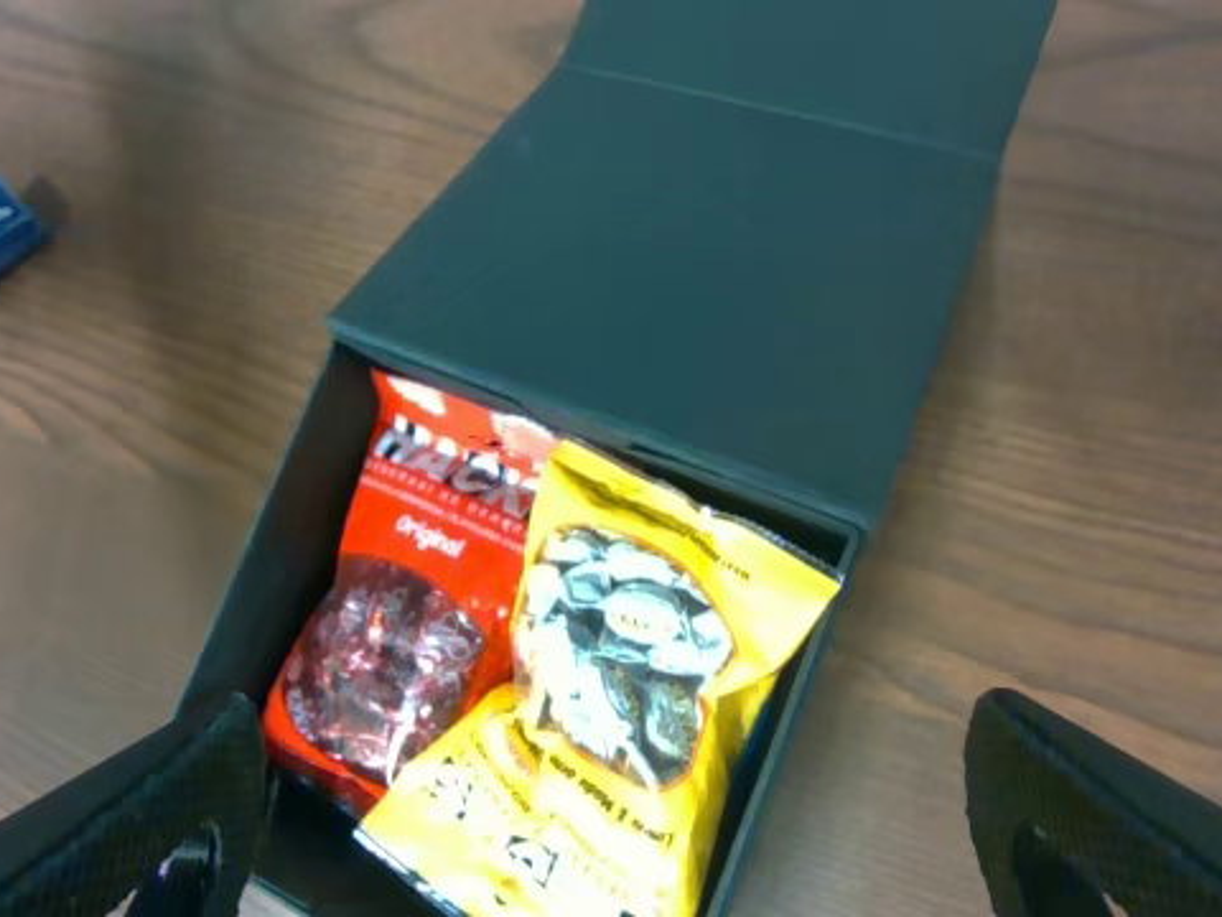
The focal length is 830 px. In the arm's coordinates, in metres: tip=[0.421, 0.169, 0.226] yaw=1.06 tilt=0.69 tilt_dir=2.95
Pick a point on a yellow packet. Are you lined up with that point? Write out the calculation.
Yellow packet: pixel (546, 816)
Spot straight below the gripper: (744, 687)
Error right in the image ≈ -0.063 m
Error up in the image ≈ -0.041 m
Image right, in the arm's axes = (cos(yaw), sin(yaw)) = (cos(1.06), sin(1.06)) = (0.489, 0.872)
Image up, in the arm's axes = (-sin(yaw), cos(yaw)) = (-0.872, 0.489)
Move = error right × image right + error up × image up = -0.063 × (0.489, 0.872) + (-0.041) × (-0.872, 0.489) = (0.005, -0.075) m
New position = tip + move = (0.421, 0.169) + (0.005, -0.075) = (0.426, 0.094) m
Length of the move = √(0.005² + (-0.075)²) = 0.075 m
Lined up (within 0.02 m)? 0.075 ≥ 0.02, so no
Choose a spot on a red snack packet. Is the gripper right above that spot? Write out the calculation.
Red snack packet: pixel (398, 658)
Spot straight below the gripper: (744, 687)
Error right in the image ≈ -0.125 m
Error up in the image ≈ 0.007 m
Image right, in the arm's axes = (cos(yaw), sin(yaw)) = (cos(1.06), sin(1.06)) = (0.489, 0.872)
Image up, in the arm's axes = (-sin(yaw), cos(yaw)) = (-0.872, 0.489)
Move = error right × image right + error up × image up = -0.125 × (0.489, 0.872) + 0.007 × (-0.872, 0.489) = (-0.067, -0.106) m
New position = tip + move = (0.421, 0.169) + (-0.067, -0.106) = (0.354, 0.063) m
Length of the move = √((-0.067)² + (-0.106)²) = 0.125 m
Lined up (within 0.02 m)? 0.125 ≥ 0.02, so no
